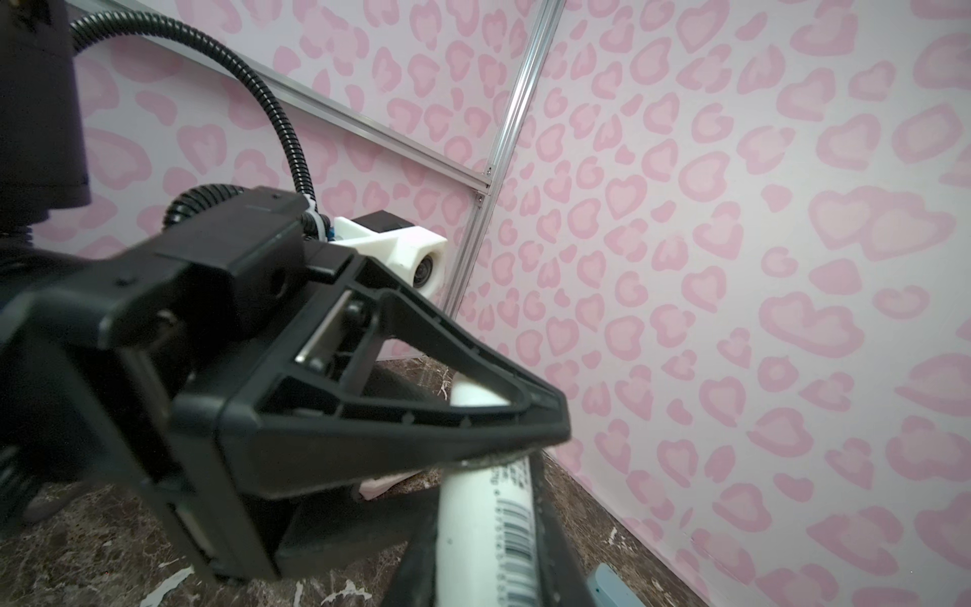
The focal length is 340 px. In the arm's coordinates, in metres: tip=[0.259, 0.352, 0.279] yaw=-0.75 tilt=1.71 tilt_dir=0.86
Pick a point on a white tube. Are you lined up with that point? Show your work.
White tube: at (487, 521)
Where the gripper would land if lowered straight down: (478, 499)
Offset right in the image ≈ 0.000 m
Offset up in the image ≈ -0.012 m
Image right, in the arm's axes = (cos(yaw), sin(yaw)) = (cos(-0.75), sin(-0.75)) = (0.732, -0.682)
Image up, in the arm's axes = (-sin(yaw), cos(yaw)) = (0.682, 0.732)
Move = offset right × image right + offset up × image up = 0.000 × (0.732, -0.682) + (-0.012) × (0.682, 0.732) = (-0.008, -0.009) m
Goal = tip + move = (0.259, 0.352) + (-0.008, -0.009) = (0.251, 0.343) m
Distance to move = √((-0.008)² + (-0.009)²) = 0.012 m
Lined up (within 0.02 m)? 0.012 < 0.02, so yes
